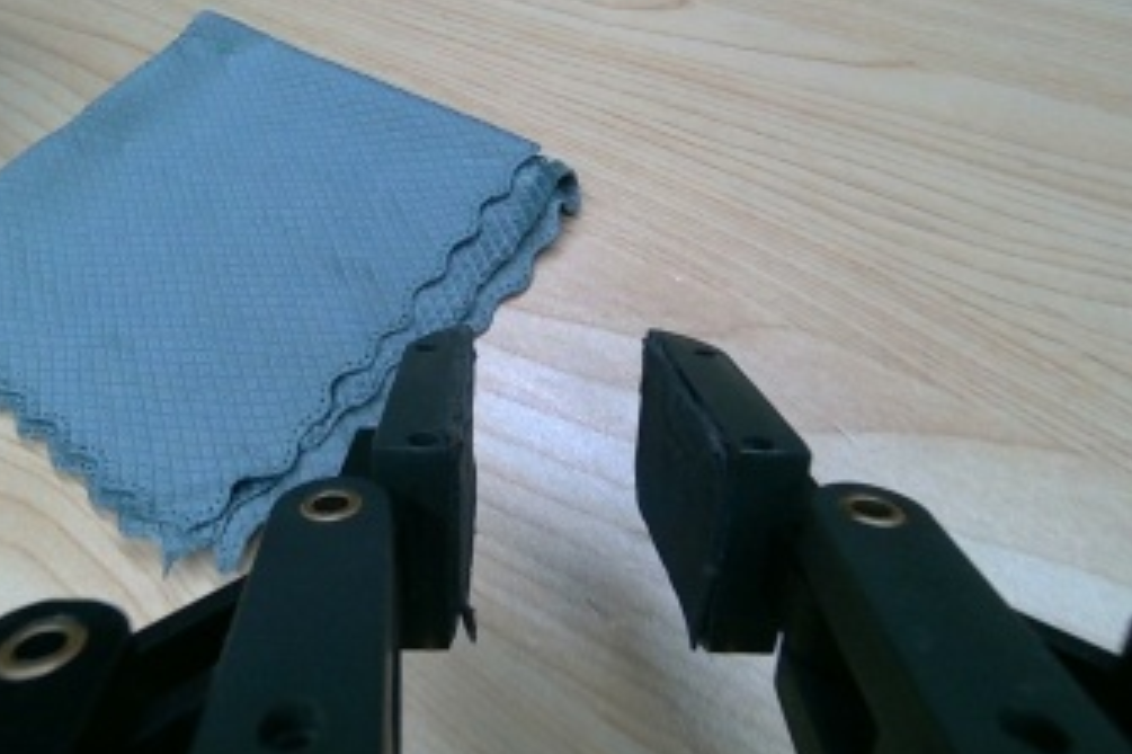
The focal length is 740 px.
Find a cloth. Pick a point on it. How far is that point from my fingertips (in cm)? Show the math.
Where the fingertips would meet: at (557, 411), depth ≈ 11.2 cm
Cloth: at (180, 285), depth ≈ 17.4 cm
Forward = object depth − fingertip depth = 17.4 − 11.2 = 6.2 cm
Right of the fingertips ≈ -8.4 cm
Down from the fingertips ≈ -2.6 cm
Total distance = √(forward² + right² + down²) = √(6.2² + (-8.4)² + (-2.6)²) = 10.8 cm
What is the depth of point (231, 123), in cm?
20.7
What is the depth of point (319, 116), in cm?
20.3
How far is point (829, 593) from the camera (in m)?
0.060
